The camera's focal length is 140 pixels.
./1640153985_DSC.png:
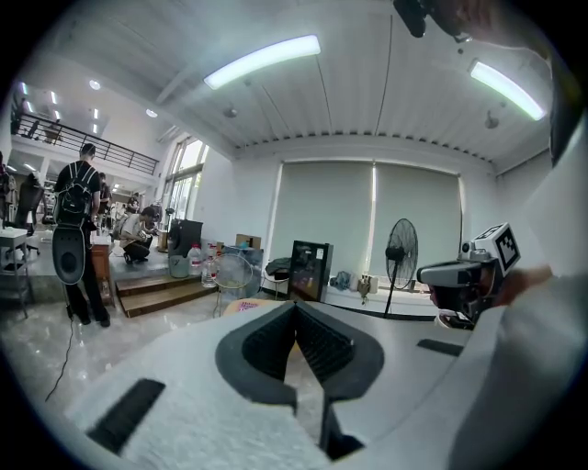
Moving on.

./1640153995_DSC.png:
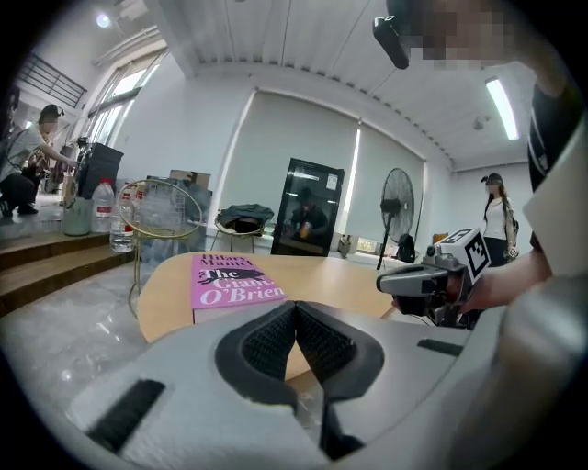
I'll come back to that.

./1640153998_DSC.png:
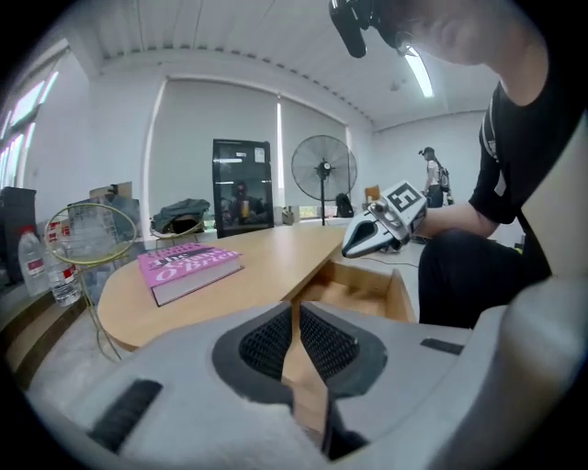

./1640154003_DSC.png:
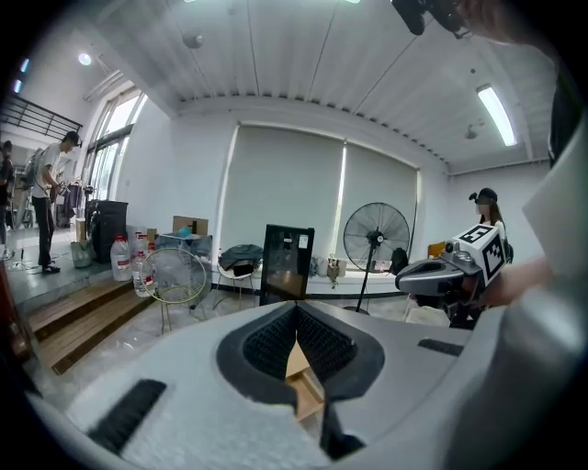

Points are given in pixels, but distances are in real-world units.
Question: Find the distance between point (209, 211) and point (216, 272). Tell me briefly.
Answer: The distance is about 0.87 metres.

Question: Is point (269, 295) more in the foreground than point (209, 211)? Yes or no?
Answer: yes

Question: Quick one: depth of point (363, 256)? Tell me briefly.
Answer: The camera is 1.54 metres from point (363, 256).

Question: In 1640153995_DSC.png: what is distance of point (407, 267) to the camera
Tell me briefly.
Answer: Roughly 0.20 metres from the viewpoint.

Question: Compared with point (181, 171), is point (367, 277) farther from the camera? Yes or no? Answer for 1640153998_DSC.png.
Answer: no

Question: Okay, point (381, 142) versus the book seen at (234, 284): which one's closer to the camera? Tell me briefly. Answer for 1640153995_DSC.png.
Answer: The book seen at (234, 284).

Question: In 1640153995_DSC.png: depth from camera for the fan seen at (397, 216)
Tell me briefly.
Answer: Roughly 1.31 metres from the viewpoint.

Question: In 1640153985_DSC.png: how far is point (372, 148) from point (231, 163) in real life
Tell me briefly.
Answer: Around 3.04 metres.

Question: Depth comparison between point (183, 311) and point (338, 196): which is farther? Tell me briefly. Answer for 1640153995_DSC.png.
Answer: That would be point (338, 196).

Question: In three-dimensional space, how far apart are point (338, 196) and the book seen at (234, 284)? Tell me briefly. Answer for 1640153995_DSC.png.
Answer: About 0.86 metres apart.

